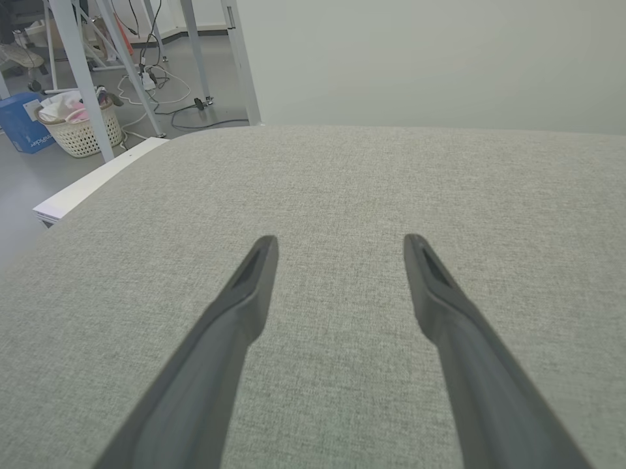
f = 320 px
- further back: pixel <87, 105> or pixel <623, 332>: pixel <87, 105>
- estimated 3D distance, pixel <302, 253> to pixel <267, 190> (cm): 8.2
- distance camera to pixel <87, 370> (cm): 17.0
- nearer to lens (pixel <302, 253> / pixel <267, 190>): pixel <302, 253>
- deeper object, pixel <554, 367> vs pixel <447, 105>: pixel <447, 105>
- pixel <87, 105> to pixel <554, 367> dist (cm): 113.1
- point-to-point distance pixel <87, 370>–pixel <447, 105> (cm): 58.8
